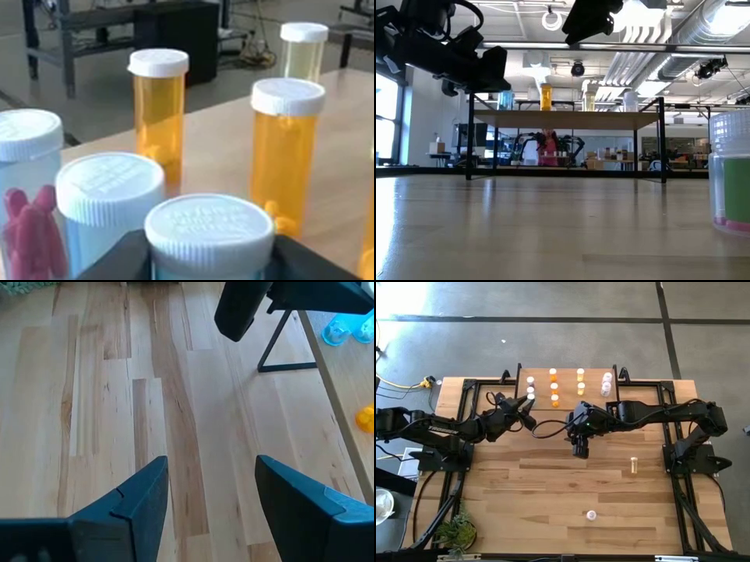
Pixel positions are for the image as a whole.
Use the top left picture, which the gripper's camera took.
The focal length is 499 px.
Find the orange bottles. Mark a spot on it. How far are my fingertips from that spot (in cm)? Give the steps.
Where the fingertips would meet: pixel (216, 259), depth ≈ 11.0 cm
Orange bottles: pixel (287, 155), depth ≈ 18.9 cm
Ahead = object depth - fingertip depth = 18.9 - 11.0 = 7.9 cm
Right of the fingertips ≈ 3.4 cm
Down from the fingertips ≈ -2.6 cm
Distance = √(ahead² + right² + down²) = √(7.9² + 3.4² + (-2.6)²) = 9.0 cm
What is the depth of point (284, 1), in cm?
538.8
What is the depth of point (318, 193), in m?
0.241
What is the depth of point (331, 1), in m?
5.429
